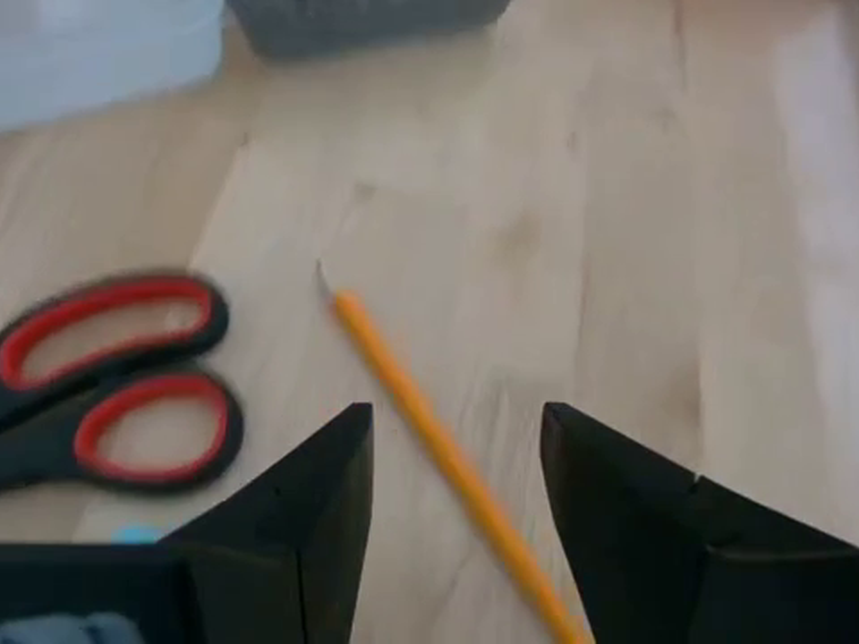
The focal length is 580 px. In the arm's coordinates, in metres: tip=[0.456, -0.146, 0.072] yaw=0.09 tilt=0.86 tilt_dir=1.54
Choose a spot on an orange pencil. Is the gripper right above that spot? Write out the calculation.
Orange pencil: pixel (455, 466)
Where the gripper would land: (399, 503)
Offset right in the image: about 0.016 m
Offset up in the image: about 0.012 m
Image right, in the arm's axes = (cos(yaw), sin(yaw)) = (cos(0.09), sin(0.09)) = (0.996, 0.090)
Image up, in the arm's axes = (-sin(yaw), cos(yaw)) = (-0.090, 0.996)
Move = offset right * image right + offset up * image up = 0.016 * (0.996, 0.090) + 0.012 * (-0.090, 0.996) = (0.015, 0.013) m
New position = tip + move = (0.456, -0.146) + (0.015, 0.013) = (0.471, -0.133) m
Distance to move = sqrt(0.015^2 + 0.013^2) = 0.01985 m
Lined up (within 0.02 m)? 0.01985 < 0.02, so yes
